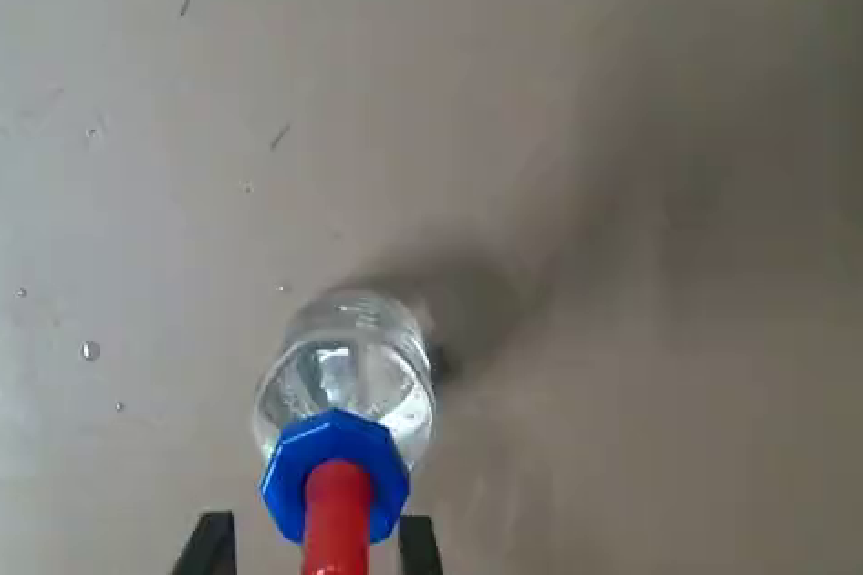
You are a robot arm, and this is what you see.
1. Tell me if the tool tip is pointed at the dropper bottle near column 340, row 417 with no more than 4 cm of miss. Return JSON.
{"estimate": true}
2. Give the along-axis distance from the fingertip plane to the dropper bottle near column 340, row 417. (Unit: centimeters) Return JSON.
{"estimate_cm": 2.1}
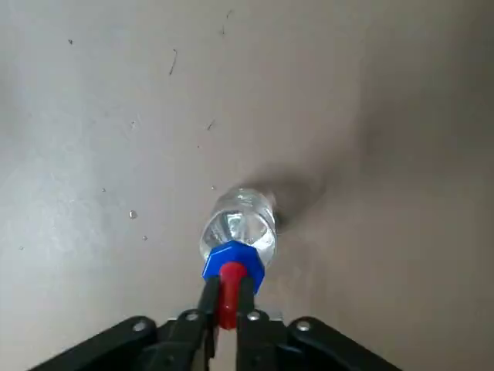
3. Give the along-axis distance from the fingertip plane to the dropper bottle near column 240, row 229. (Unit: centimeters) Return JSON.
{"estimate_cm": 5.5}
